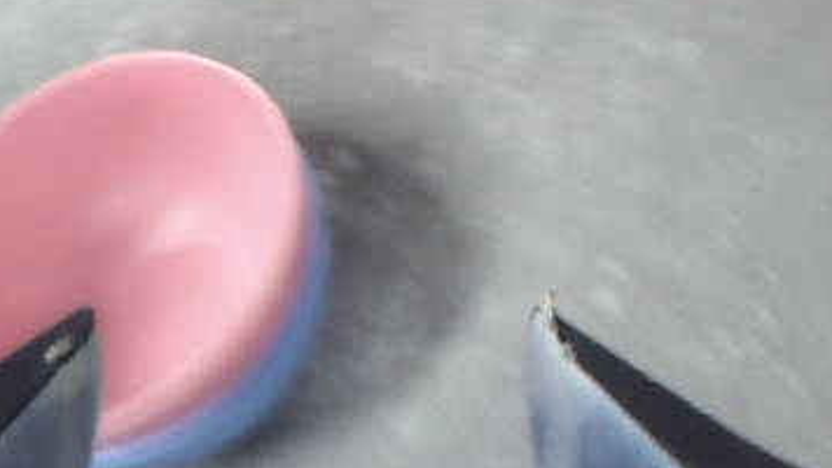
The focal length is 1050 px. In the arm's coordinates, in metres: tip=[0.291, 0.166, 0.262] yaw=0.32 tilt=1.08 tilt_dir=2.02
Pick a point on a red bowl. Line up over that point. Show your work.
Red bowl: at (139, 193)
Going straight down, the gripper lands: below the picture
Gap right in the picture: about -0.122 m
Gap up in the picture: about 0.193 m
Picture right, in the arm's axes = (cos(yaw), sin(yaw)) = (cos(0.32), sin(0.32)) = (0.949, 0.315)
Picture up, in the arm's axes = (-sin(yaw), cos(yaw)) = (-0.315, 0.949)
Move = gap right * picture right + gap up * picture up = -0.122 * (0.949, 0.315) + 0.193 * (-0.315, 0.949) = (-0.177, 0.145) m
Target = tip + move = (0.291, 0.166) + (-0.177, 0.145) = (0.114, 0.311) m
Distance to move = sqrt((-0.177)^2 + 0.145^2) = 0.229 m
Lined up before moving (within 0.02 m)? 0.229 >= 0.02, so no
